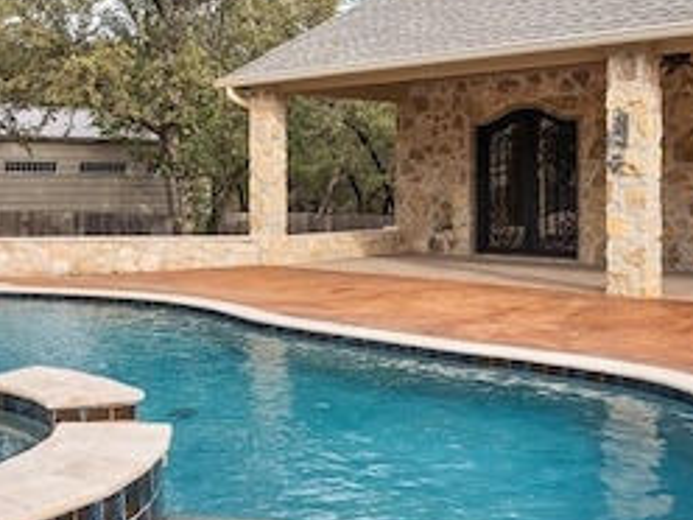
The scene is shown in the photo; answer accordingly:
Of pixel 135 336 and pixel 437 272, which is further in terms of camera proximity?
pixel 437 272

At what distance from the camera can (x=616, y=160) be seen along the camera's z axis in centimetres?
1118

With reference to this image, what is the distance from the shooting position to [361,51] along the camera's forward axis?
509 inches

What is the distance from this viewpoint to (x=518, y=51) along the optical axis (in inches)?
441

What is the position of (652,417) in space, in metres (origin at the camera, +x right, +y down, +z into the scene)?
(1.86, 0.97, 6.86)

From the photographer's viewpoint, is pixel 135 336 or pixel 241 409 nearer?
pixel 241 409

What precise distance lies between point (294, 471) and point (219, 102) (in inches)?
518

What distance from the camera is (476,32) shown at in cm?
1201

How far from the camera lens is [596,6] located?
11339mm

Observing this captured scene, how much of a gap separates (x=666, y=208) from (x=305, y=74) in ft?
16.5

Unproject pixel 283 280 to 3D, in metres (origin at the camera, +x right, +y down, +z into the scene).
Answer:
(-0.84, 0.26, 13.00)

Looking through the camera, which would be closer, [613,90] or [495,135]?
[613,90]

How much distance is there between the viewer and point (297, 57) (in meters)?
13.9

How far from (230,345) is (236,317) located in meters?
0.90

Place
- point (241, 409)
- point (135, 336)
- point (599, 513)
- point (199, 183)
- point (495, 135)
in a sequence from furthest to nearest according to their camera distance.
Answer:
point (199, 183) → point (495, 135) → point (135, 336) → point (241, 409) → point (599, 513)

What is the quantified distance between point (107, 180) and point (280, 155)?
34.1 ft

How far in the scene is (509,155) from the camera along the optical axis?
15.9m

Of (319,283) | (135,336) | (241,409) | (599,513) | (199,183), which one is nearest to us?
(599,513)

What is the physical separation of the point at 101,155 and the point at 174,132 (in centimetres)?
608

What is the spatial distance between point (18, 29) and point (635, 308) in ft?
35.8

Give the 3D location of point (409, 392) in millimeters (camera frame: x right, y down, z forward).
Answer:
(419, 951, 7549)

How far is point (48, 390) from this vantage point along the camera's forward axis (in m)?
5.56

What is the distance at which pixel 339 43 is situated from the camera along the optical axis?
44.8 feet
